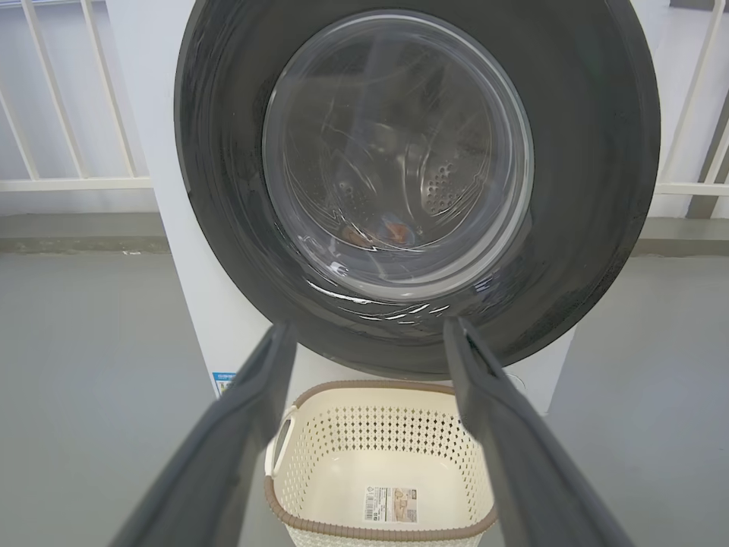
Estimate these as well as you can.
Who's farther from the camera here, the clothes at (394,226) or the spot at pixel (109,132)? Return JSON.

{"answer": "spot at pixel (109,132)"}

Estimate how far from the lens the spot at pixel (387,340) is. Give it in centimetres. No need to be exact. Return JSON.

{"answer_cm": 44}

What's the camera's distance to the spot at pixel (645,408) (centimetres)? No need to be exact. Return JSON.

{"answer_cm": 64}

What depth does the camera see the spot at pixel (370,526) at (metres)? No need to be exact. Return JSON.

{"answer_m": 0.49}

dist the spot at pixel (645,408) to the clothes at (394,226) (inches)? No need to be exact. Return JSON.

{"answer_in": 23}

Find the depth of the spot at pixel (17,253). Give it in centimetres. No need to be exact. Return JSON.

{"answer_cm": 122}

